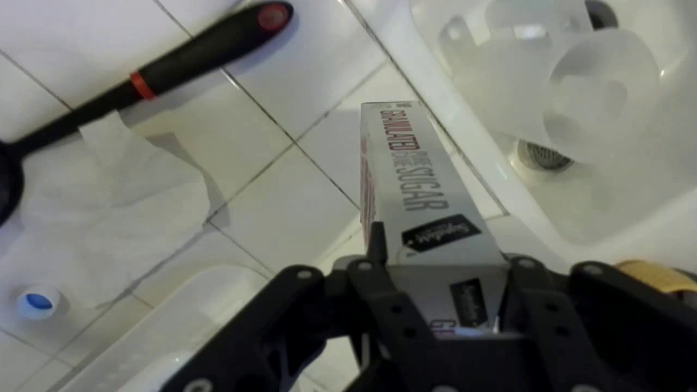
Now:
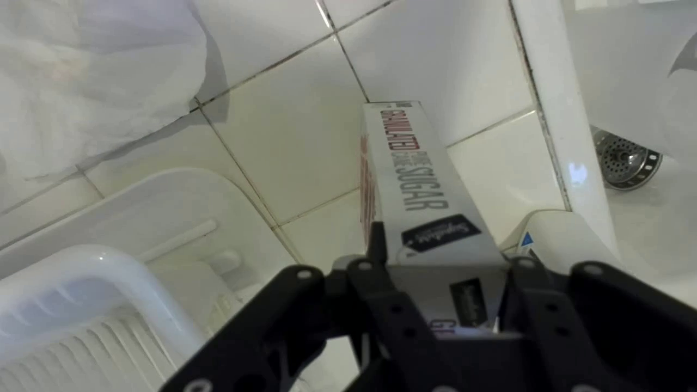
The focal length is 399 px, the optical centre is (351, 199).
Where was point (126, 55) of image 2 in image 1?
[147, 203]
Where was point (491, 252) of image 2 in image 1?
on the gripper
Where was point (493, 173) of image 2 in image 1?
hidden
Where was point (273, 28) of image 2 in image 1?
[249, 152]
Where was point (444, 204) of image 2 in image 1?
moved
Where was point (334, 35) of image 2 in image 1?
[294, 145]
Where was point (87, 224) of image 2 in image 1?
[143, 330]
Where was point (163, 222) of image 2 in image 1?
[202, 312]
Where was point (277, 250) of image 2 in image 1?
hidden
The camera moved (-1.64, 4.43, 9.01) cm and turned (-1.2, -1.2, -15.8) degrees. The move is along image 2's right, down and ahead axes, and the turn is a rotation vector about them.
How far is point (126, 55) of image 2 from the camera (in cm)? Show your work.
In image 1: (147, 203)
Lens distortion: small
With the camera's turn undone = (147, 203) rotated by (1.2, 1.2, 15.8) degrees = (165, 141)
Disparity in y = 141 − 55 = 86 px
Pixels from centre = 141 − 199 = -58 px
Depth = (focal length × move down − pixels from centre × move ahead) ÷ disparity = (399 × 4.43 − (-58) × 9.01) ÷ 86 = (1767.57 − (-522.58)) ÷ 86 = 2290.15 ÷ 86 = 26.6 cm
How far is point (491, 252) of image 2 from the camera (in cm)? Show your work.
In image 1: it moves with the camera, so can't triangulate
Depth ≈ 13.6 cm
